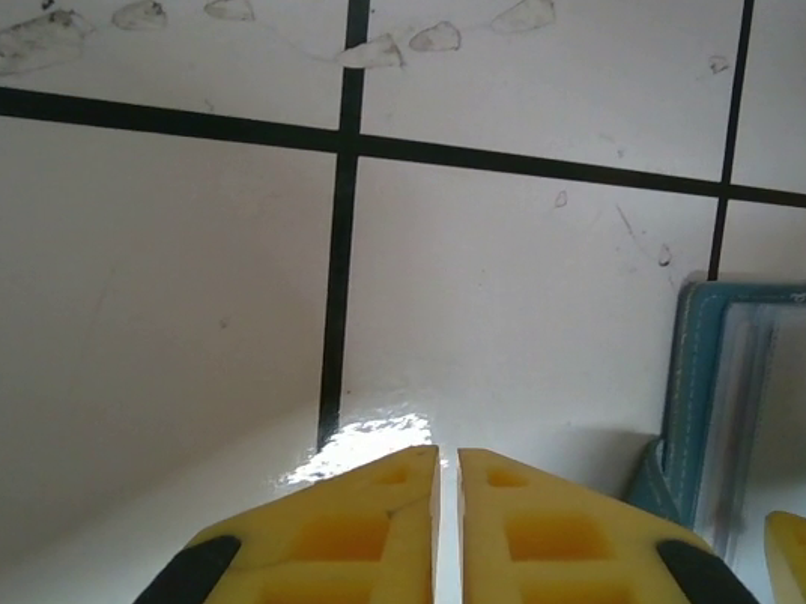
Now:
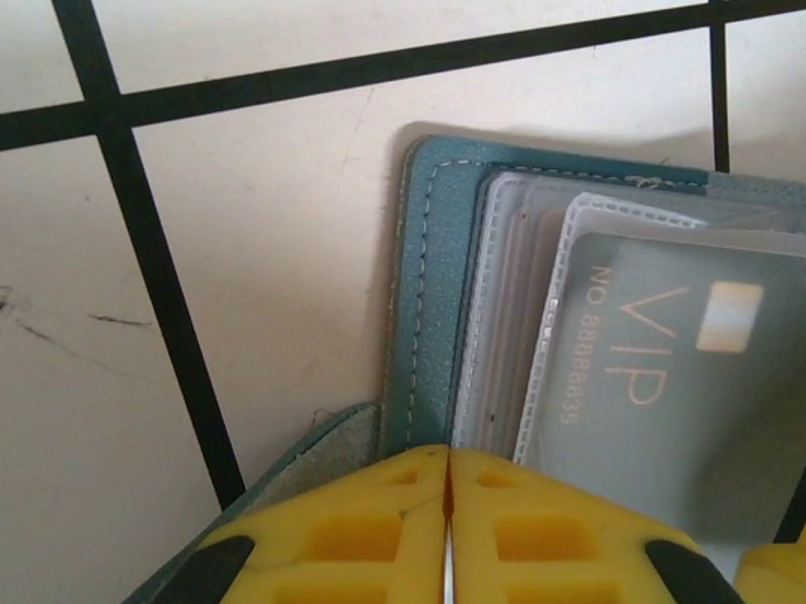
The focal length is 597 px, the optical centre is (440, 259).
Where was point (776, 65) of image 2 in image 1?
out of view
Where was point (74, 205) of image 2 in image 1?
[702, 226]
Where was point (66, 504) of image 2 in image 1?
[647, 374]
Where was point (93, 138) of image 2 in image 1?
[717, 199]
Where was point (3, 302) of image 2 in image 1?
[668, 262]
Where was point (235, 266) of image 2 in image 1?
[735, 276]
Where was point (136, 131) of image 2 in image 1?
[729, 201]
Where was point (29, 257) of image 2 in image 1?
[682, 245]
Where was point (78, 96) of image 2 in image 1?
[719, 180]
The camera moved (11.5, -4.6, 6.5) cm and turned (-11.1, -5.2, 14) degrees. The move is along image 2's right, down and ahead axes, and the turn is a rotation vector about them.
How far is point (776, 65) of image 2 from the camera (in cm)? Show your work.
In image 1: out of view, so can't triangulate
Estimated depth ~ 11.5 cm
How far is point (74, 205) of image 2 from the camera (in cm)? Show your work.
In image 1: (702, 226)
Lens distortion: small
Corrected for the turn = (702, 226) rotated by (11.1, 5.2, -14) degrees = (750, 28)
Disparity in x = 750 - 74 = 676 px
Pixels from centre = 750 - 440 = 310 px
Depth = (focal length * move right - pixels from centre * move ahead) / disparity = (597 * 11.5 - 310 * 6.5) / 676 = (6865.5 - 2015) / 676 = 4850.5 / 676 = 7.2 cm
